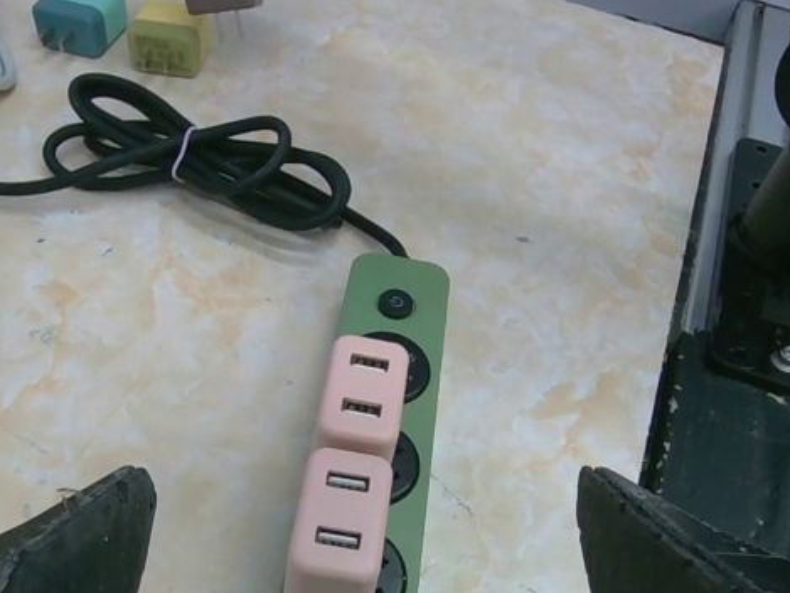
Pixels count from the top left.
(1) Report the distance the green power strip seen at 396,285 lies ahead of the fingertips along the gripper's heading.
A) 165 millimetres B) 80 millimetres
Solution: A)
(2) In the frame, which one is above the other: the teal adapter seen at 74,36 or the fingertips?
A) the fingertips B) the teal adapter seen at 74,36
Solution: B)
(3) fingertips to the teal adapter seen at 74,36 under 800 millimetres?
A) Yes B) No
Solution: A)
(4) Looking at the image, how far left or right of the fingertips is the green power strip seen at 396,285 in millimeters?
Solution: 15 millimetres to the right
